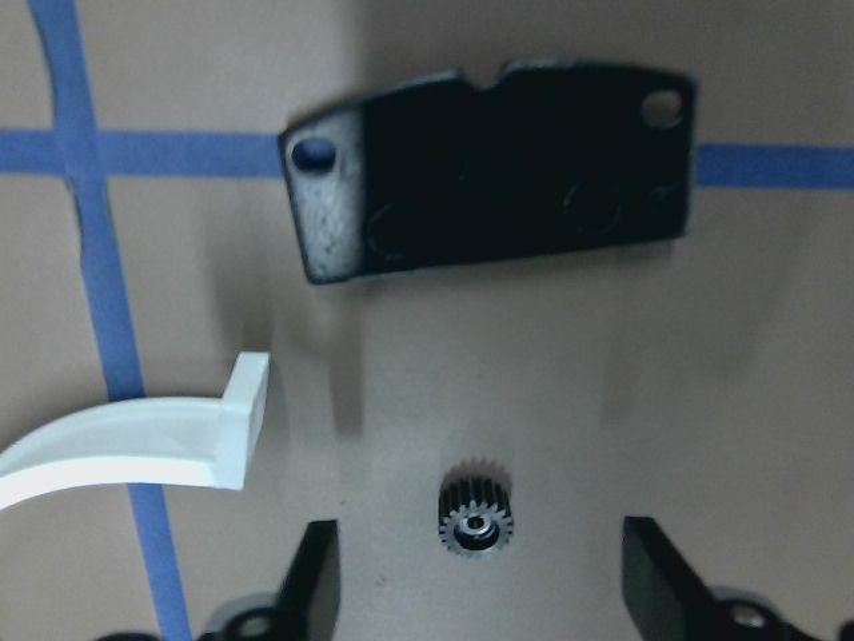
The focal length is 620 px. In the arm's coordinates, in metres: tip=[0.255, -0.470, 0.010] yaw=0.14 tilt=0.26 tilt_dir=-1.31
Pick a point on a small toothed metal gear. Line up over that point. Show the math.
Small toothed metal gear: at (477, 508)
Spot straight below the gripper: (473, 507)
Offset right in the picture ≈ 0.001 m
Offset up in the picture ≈ 0.000 m
Picture right, in the arm's axes = (cos(yaw), sin(yaw)) = (cos(0.14), sin(0.14)) = (0.990, 0.140)
Picture up, in the arm's axes = (-sin(yaw), cos(yaw)) = (-0.140, 0.990)
Move = offset right * picture right + offset up * picture up = 0.001 * (0.990, 0.140) + 0.000 * (-0.140, 0.990) = (0.001, 0.000) m
New position = tip + move = (0.255, -0.470) + (0.001, 0.000) = (0.256, -0.470) m
Length of the move = sqrt(0.001^2 + 0.000^2) = 0.001 m
Lined up before the move (within 0.02 m)? 0.001 < 0.02, so yes
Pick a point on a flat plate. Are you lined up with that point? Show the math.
Flat plate: at (487, 166)
Spot straight below the gripper: (473, 507)
Offset right in the picture ≈ 0.002 m
Offset up in the picture ≈ 0.095 m
Picture right, in the arm's axes = (cos(yaw), sin(yaw)) = (cos(0.14), sin(0.14)) = (0.990, 0.140)
Picture up, in the arm's axes = (-sin(yaw), cos(yaw)) = (-0.140, 0.990)
Move = offset right * picture right + offset up * picture up = 0.002 * (0.990, 0.140) + 0.095 * (-0.140, 0.990) = (-0.011, 0.094) m
New position = tip + move = (0.255, -0.470) + (-0.011, 0.094) = (0.244, -0.376) m
Length of the move = sqrt((-0.011)^2 + 0.094^2) = 0.095 m
Lined up (within 0.02 m)? 0.095 >= 0.02, so no
